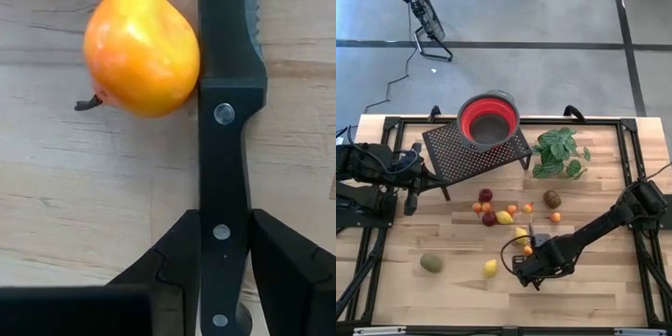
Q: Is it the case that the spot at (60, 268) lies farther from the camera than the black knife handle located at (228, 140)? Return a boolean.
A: True
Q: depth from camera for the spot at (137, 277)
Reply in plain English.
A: I'd estimate 6.1 centimeters.
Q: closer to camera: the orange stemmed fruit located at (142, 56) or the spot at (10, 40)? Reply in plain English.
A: The orange stemmed fruit located at (142, 56), by the look of it.
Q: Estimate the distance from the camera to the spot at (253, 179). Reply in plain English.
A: Estimated at 10.1 centimeters.
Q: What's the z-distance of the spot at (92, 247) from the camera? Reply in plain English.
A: Roughly 13.1 centimeters from the viewpoint.
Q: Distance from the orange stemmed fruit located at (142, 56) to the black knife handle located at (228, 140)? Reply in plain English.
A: 3.4 centimeters or so.
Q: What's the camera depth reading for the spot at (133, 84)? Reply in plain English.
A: Approximately 7.3 centimeters.
